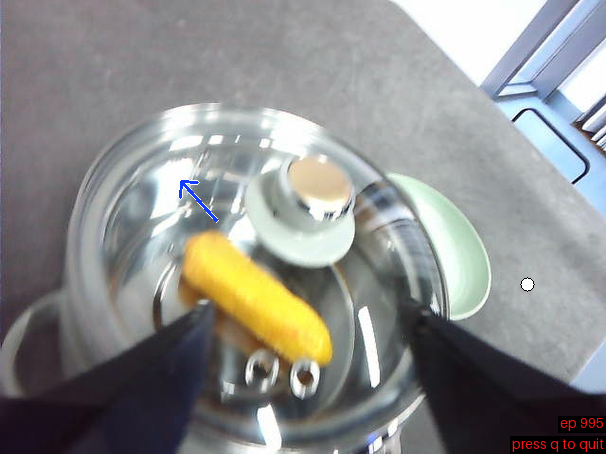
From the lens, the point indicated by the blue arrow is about 12 in away.
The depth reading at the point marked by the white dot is 23 in.
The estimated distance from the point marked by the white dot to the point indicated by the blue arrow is 19 in.
